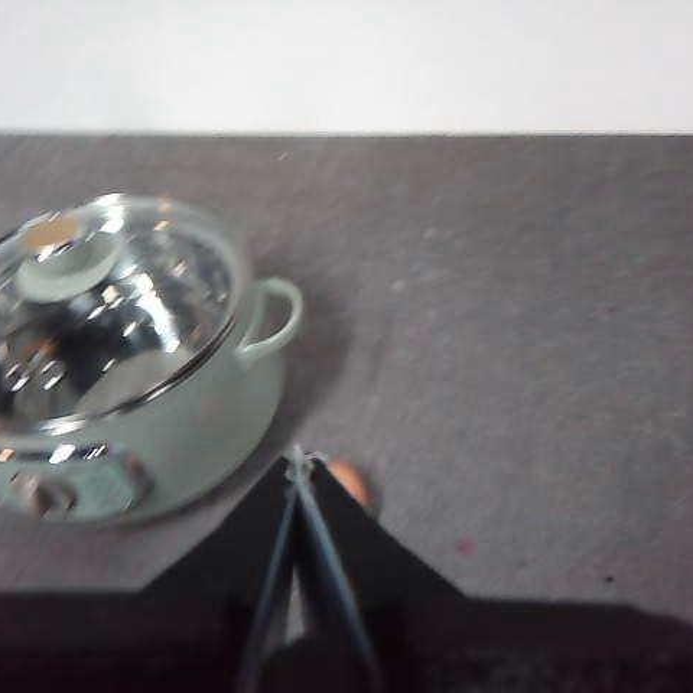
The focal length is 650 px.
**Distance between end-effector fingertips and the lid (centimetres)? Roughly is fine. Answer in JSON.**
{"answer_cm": 44}

